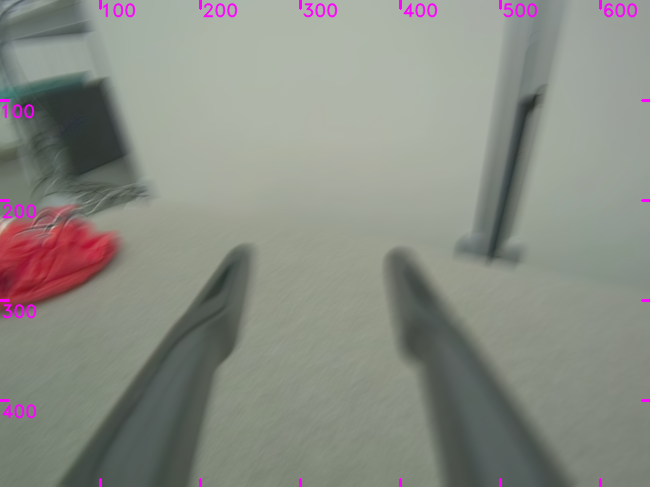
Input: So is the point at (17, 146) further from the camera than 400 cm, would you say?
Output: No
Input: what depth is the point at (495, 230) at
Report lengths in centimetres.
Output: 61.9 cm
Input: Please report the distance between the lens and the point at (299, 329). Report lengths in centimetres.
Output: 28.6 cm
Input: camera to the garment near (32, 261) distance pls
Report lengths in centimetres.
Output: 35.1 cm
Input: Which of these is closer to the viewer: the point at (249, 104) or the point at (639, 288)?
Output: The point at (639, 288)
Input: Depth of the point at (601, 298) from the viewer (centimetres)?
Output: 31.6 cm
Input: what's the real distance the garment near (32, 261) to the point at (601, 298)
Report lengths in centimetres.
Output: 57.1 cm
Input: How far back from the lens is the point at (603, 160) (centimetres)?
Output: 48.6 cm
